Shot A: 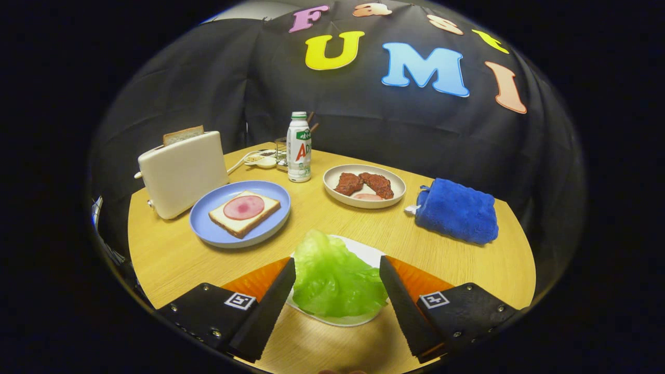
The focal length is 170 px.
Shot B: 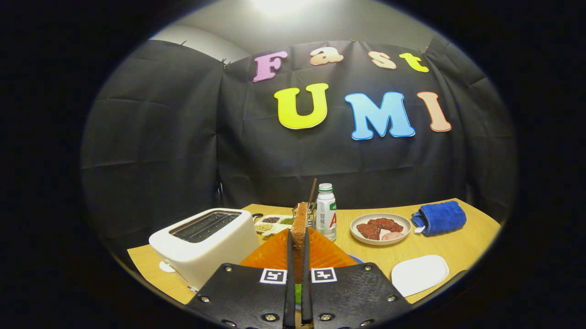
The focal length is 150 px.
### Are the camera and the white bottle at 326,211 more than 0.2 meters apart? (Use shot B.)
Yes.

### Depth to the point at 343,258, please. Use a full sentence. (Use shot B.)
The camera is separated from the point at 343,258 by 0.081 meters.

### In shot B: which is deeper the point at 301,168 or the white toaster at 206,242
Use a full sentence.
Of the point at 301,168 and the white toaster at 206,242, the camera is farther from the point at 301,168.

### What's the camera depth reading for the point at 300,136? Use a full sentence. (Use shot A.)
From where the picture was taken, the point at 300,136 is about 0.394 meters away.

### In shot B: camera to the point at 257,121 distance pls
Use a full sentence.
Judging by eye, the point at 257,121 is 0.843 meters from the camera.

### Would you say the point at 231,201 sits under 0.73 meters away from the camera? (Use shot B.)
No.

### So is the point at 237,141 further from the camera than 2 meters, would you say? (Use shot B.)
No.

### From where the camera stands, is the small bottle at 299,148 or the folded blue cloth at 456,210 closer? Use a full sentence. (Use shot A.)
Between the folded blue cloth at 456,210 and the small bottle at 299,148, the nearer to the camera turns out to be the folded blue cloth.

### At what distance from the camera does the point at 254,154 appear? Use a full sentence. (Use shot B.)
The point at 254,154 appears at a camera distance of 0.851 meters.

